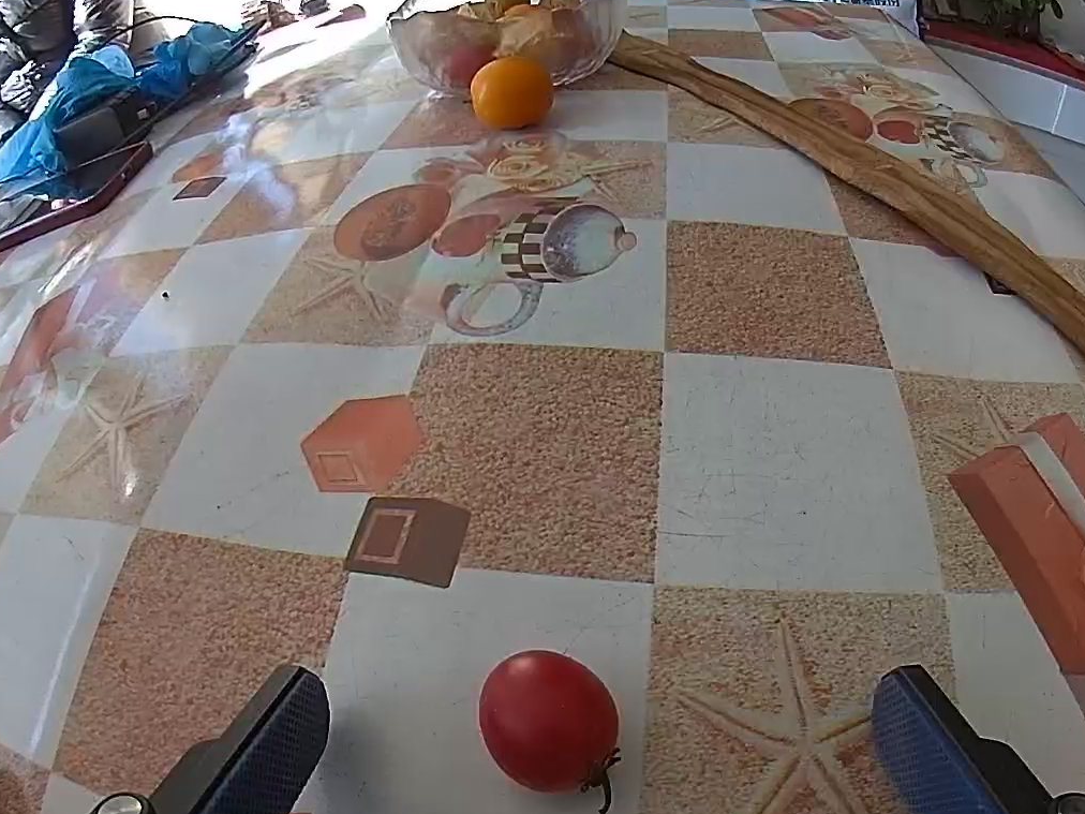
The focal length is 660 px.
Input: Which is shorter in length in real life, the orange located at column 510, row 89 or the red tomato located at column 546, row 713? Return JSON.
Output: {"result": "red tomato"}
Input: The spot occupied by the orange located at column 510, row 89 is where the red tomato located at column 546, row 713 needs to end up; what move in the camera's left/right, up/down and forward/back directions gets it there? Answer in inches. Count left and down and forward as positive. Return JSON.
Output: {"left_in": 1.1, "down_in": -7.8, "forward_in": 5.6}
